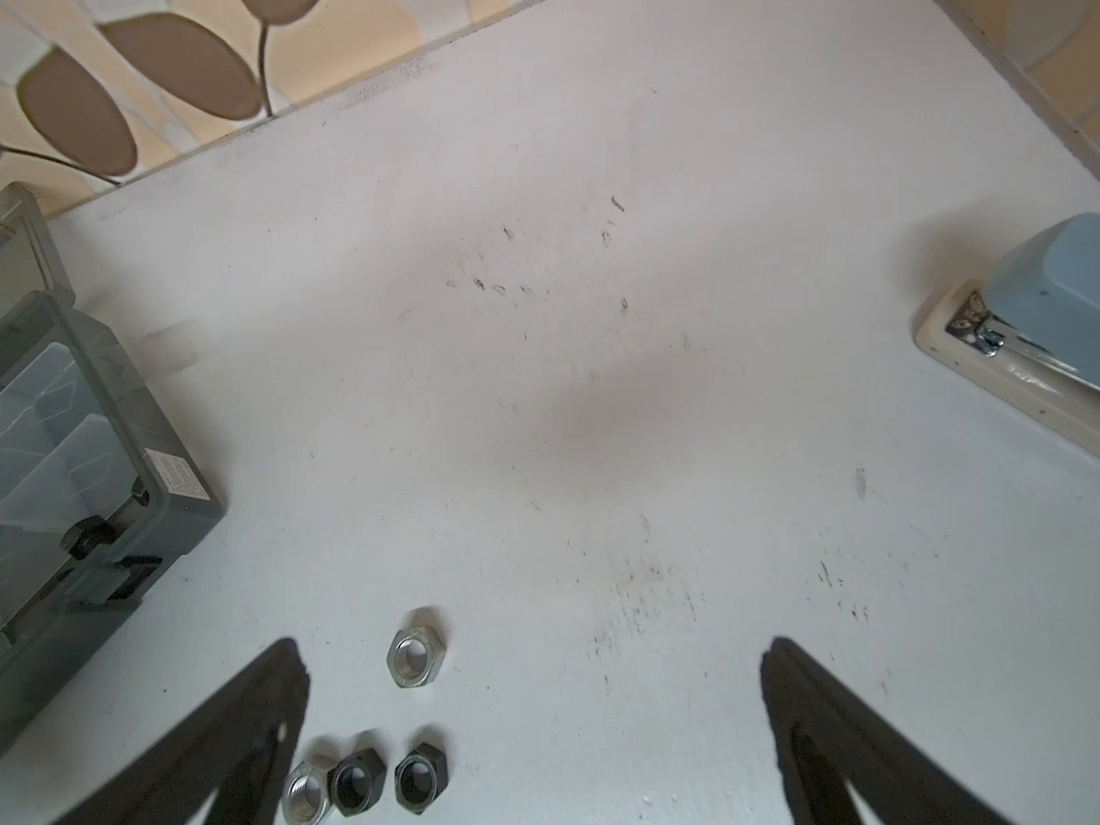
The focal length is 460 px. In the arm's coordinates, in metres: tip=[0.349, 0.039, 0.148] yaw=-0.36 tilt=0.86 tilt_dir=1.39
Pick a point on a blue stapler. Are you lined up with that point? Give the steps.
Blue stapler: pixel (1072, 322)
Spot straight below the gripper: (591, 631)
Gap right in the picture ≈ 0.185 m
Gap up in the picture ≈ 0.102 m
Picture right, in the arm's axes = (cos(yaw), sin(yaw)) = (cos(-0.36), sin(-0.36)) = (0.936, -0.352)
Picture up, in the arm's axes = (-sin(yaw), cos(yaw)) = (0.352, 0.936)
Move = gap right × picture right + gap up × picture up = 0.185 × (0.936, -0.352) + 0.102 × (0.352, 0.936) = (0.209, 0.030) m
New position = tip + move = (0.349, 0.039) + (0.209, 0.030) = (0.558, 0.069) m
Length of the move = √(0.209² + 0.030²) = 0.211 m
Lined up (within 0.02 m)? 0.211 ≥ 0.02, so no
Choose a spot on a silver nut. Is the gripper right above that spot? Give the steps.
Silver nut: pixel (416, 653)
Spot straight below the gripper: (591, 631)
Gap right in the picture ≈ -0.089 m
Gap up in the picture ≈ -0.011 m
Picture right, in the arm's axes = (cos(yaw), sin(yaw)) = (cos(-0.36), sin(-0.36)) = (0.936, -0.352)
Picture up, in the arm's axes = (-sin(yaw), cos(yaw)) = (0.352, 0.936)
Move = gap right × picture right + gap up × picture up = -0.089 × (0.936, -0.352) + (-0.011) × (0.352, 0.936) = (-0.087, 0.021) m
New position = tip + move = (0.349, 0.039) + (-0.087, 0.021) = (0.262, 0.060) m
Length of the move = √((-0.087)² + 0.021²) = 0.089 m
Lined up (within 0.02 m)? 0.089 ≥ 0.02, so no
